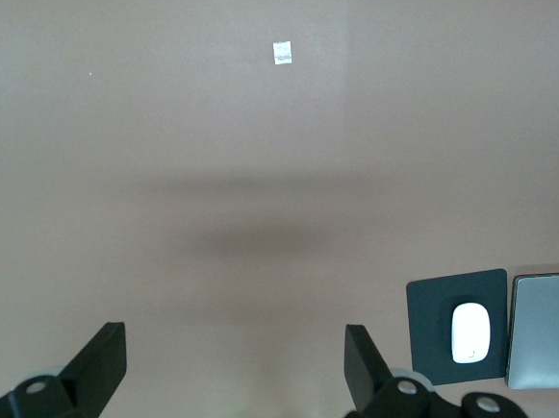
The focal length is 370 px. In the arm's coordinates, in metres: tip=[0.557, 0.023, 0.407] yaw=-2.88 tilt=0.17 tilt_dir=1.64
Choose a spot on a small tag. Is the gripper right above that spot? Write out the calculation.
Small tag: at (281, 52)
Going straight down, the gripper lands at: (262, 162)
Gap right in the picture ≈ 0.030 m
Gap up in the picture ≈ 0.158 m
Picture right, in the arm's axes = (cos(yaw), sin(yaw)) = (cos(-2.88), sin(-2.88)) = (-0.966, -0.259)
Picture up, in the arm's axes = (-sin(yaw), cos(yaw)) = (0.259, -0.966)
Move = gap right · picture right + gap up · picture up = 0.030 · (-0.966, -0.259) + 0.158 · (0.259, -0.966) = (0.012, -0.160) m
New position = tip + move = (0.557, 0.023) + (0.012, -0.160) = (0.569, -0.137) m
Distance to move = √(0.012² + (-0.160)²) = 0.160 m
Lined up (within 0.02 m)? 0.160 ≥ 0.02, so no
